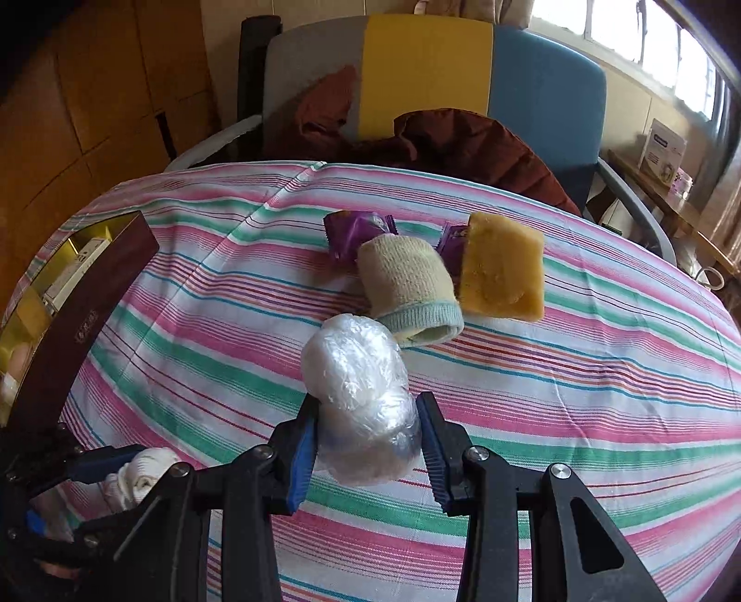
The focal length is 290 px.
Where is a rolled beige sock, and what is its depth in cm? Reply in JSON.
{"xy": [408, 287], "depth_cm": 15.5}
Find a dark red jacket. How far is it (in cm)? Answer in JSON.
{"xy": [463, 144], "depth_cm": 40.6}
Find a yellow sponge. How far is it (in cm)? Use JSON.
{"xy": [503, 273], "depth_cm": 15.8}
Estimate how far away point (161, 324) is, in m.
0.188
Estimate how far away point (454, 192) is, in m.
0.299
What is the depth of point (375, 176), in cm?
32.1
